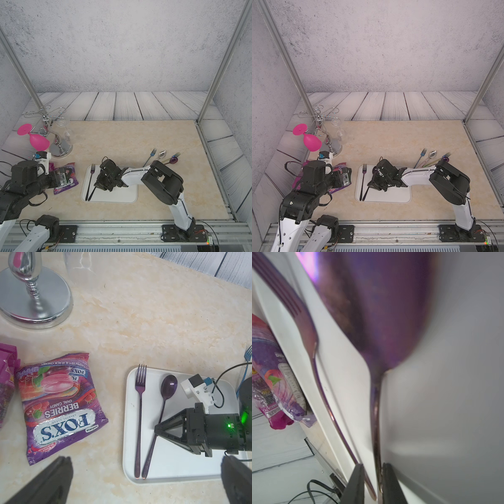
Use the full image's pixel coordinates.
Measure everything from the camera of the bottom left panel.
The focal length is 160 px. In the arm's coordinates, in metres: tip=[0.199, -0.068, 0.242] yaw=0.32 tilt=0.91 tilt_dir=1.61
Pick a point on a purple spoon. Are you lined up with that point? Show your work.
Purple spoon: pixel (164, 398)
Going straight down, the gripper lands at: (99, 446)
Gap right in the image ≈ 0.134 m
Gap up in the image ≈ 0.090 m
Image right, in the arm's axes = (cos(yaw), sin(yaw)) = (cos(0.32), sin(0.32)) = (0.949, 0.315)
Image up, in the arm's axes = (-sin(yaw), cos(yaw)) = (-0.315, 0.949)
Move = gap right × image right + gap up × image up = 0.134 × (0.949, 0.315) + 0.090 × (-0.315, 0.949) = (0.099, 0.128) m
Target = tip + move = (0.199, -0.068) + (0.099, 0.128) = (0.298, 0.060) m
Length of the move = √(0.099² + 0.128²) = 0.162 m
Lined up (within 0.02 m)? 0.162 ≥ 0.02, so no
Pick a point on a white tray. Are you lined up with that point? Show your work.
White tray: pixel (174, 468)
Going straight down, the gripper lands at: (99, 446)
Gap right in the image ≈ 0.151 m
Gap up in the image ≈ -0.040 m
Image right, in the arm's axes = (cos(yaw), sin(yaw)) = (cos(0.32), sin(0.32)) = (0.949, 0.315)
Image up, in the arm's axes = (-sin(yaw), cos(yaw)) = (-0.315, 0.949)
Move = gap right × image right + gap up × image up = 0.151 × (0.949, 0.315) + (-0.040) × (-0.315, 0.949) = (0.156, 0.010) m
Target = tip + move = (0.199, -0.068) + (0.156, 0.010) = (0.355, -0.058) m
Length of the move = √(0.156² + 0.010²) = 0.156 m
Lined up (within 0.02 m)? 0.156 ≥ 0.02, so no
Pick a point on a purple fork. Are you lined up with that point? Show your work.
Purple fork: pixel (140, 406)
Going straight down, the gripper lands at: (99, 446)
Gap right in the image ≈ 0.076 m
Gap up in the image ≈ 0.071 m
Image right, in the arm's axes = (cos(yaw), sin(yaw)) = (cos(0.32), sin(0.32)) = (0.949, 0.315)
Image up, in the arm's axes = (-sin(yaw), cos(yaw)) = (-0.315, 0.949)
Move = gap right × image right + gap up × image up = 0.076 × (0.949, 0.315) + 0.071 × (-0.315, 0.949) = (0.050, 0.091) m
Target = tip + move = (0.199, -0.068) + (0.050, 0.091) = (0.249, 0.023) m
Length of the move = √(0.050² + 0.091²) = 0.104 m
Lined up (within 0.02 m)? 0.104 ≥ 0.02, so no
